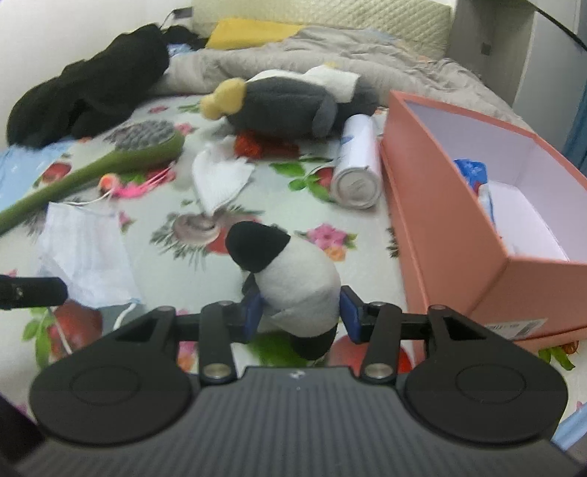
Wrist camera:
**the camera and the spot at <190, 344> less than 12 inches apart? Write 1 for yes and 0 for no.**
1

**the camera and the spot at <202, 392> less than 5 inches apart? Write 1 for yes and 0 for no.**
1

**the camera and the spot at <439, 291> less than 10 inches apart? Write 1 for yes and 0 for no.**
1

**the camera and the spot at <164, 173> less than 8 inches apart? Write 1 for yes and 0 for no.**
0

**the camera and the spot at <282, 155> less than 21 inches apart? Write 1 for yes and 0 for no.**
1

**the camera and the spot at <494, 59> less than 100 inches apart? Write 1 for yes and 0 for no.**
1

